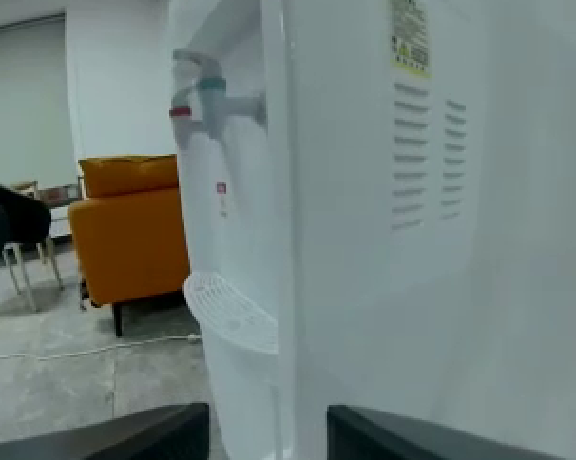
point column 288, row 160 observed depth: 16.7 cm
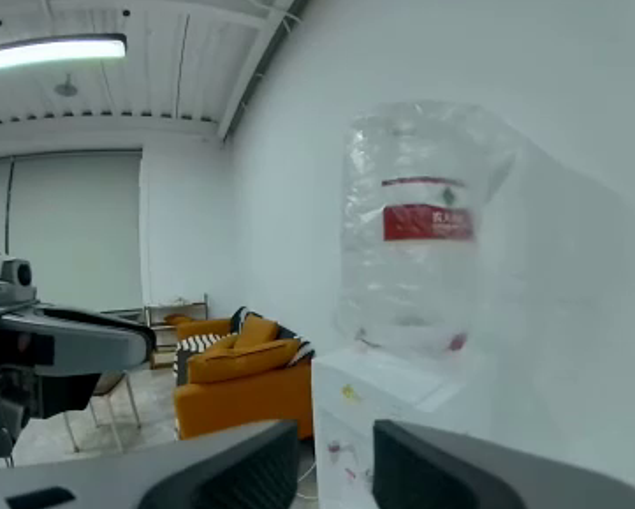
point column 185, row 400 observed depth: 94.4 cm
